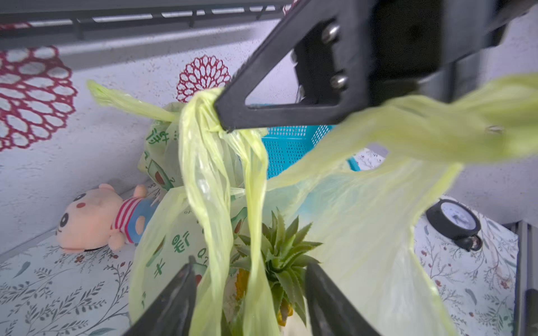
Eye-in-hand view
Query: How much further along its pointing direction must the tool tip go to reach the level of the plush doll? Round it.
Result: Approx. 20 cm.
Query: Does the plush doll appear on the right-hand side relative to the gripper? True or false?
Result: False.
